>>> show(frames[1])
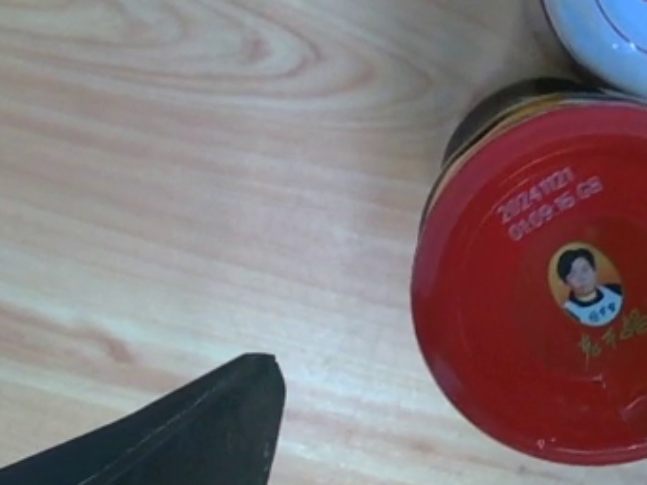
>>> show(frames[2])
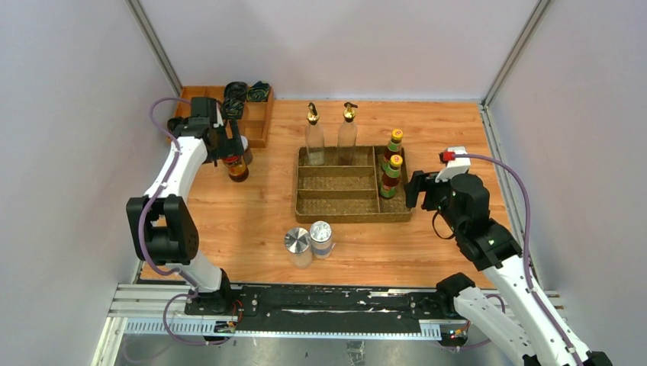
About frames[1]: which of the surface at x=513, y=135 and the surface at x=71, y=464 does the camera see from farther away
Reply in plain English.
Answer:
Between the surface at x=513, y=135 and the surface at x=71, y=464, the one lying at greater depth is the surface at x=513, y=135.
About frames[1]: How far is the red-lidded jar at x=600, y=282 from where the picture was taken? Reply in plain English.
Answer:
The distance from the camera to the red-lidded jar at x=600, y=282 is 5.4 inches.
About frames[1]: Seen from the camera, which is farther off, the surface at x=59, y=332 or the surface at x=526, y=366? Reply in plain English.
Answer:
For the surface at x=59, y=332 versus the surface at x=526, y=366, the deeper object is the surface at x=59, y=332.
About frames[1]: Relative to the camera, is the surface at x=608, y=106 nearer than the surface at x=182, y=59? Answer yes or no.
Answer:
yes
